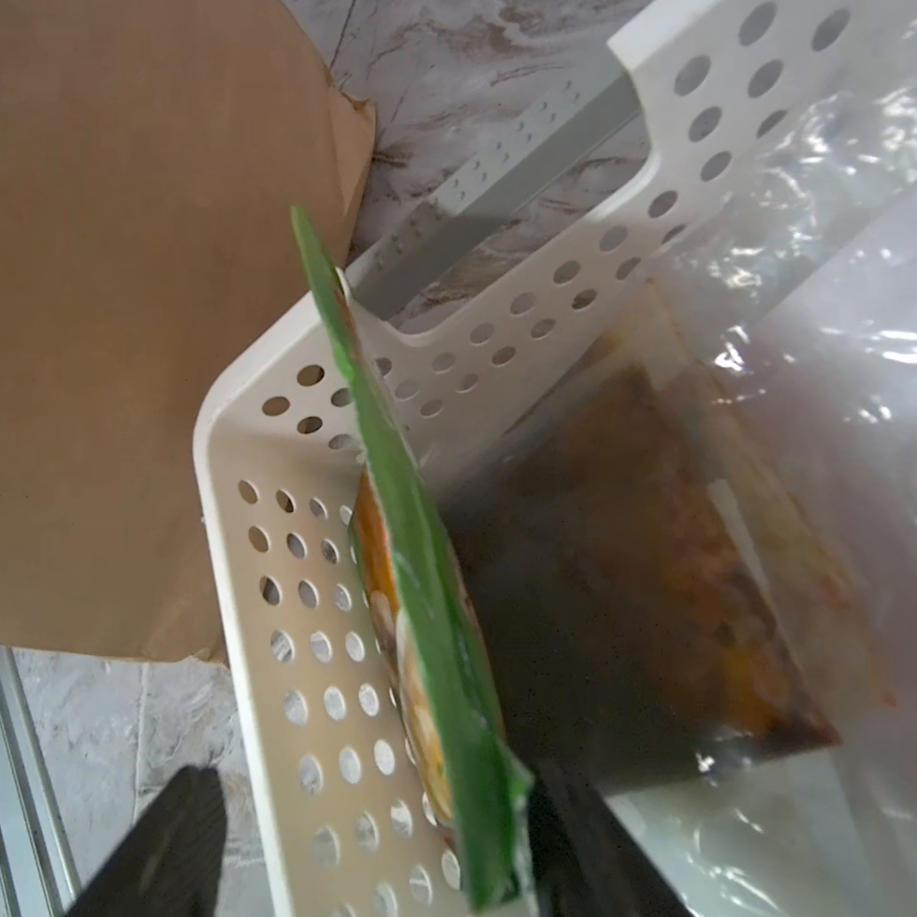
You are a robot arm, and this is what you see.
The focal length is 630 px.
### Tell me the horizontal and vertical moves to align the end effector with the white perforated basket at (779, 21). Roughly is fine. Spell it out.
right by eighty-six millimetres / up by one hundred two millimetres

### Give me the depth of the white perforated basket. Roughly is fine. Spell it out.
one hundred thirty-seven millimetres

